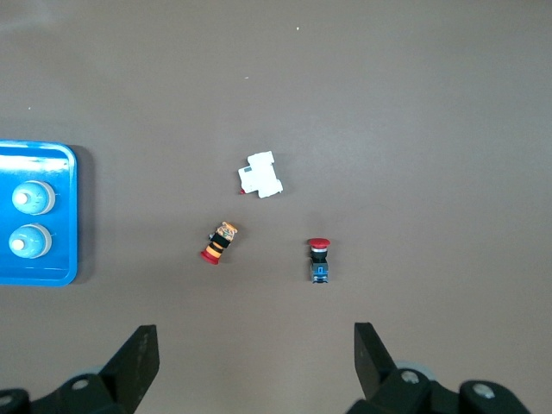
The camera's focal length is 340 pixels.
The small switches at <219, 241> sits 60.8 centimeters from the camera.
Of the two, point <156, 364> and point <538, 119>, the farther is point <538, 119>.
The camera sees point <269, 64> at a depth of 60.6 centimeters.
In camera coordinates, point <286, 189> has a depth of 62.8 centimeters.
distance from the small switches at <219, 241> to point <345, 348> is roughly 32.8 centimeters
